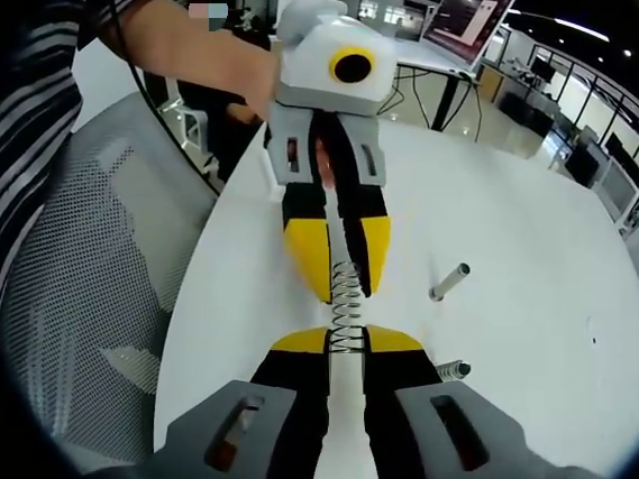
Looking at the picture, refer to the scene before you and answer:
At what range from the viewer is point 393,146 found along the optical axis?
0.383 meters

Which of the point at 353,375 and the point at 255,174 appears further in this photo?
the point at 255,174

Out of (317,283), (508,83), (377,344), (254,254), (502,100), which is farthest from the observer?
(502,100)

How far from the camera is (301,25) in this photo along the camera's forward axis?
101mm

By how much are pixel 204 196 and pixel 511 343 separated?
40.8cm

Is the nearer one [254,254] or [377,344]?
[377,344]

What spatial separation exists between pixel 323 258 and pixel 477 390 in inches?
8.05

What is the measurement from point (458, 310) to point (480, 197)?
8.43 inches

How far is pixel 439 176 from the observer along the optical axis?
13.44 inches

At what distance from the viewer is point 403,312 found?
0.210 meters

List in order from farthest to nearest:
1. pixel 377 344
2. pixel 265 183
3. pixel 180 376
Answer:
pixel 265 183, pixel 180 376, pixel 377 344

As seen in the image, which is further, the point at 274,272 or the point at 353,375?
the point at 274,272

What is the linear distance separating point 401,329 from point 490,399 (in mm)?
130

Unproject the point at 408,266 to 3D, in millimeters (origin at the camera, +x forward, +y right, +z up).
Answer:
(241, 94, -30)

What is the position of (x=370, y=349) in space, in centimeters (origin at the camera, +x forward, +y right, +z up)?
(8.4, 1.9, -4.3)

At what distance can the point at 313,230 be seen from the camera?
130mm

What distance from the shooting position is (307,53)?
0.342ft

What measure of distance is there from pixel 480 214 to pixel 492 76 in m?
4.932

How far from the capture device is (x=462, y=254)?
0.253m

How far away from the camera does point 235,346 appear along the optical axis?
7.27 inches

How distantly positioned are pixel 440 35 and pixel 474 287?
0.661 meters

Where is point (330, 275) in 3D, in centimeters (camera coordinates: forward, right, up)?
(13.1, 0.6, -2.0)

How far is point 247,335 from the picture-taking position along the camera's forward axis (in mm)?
191
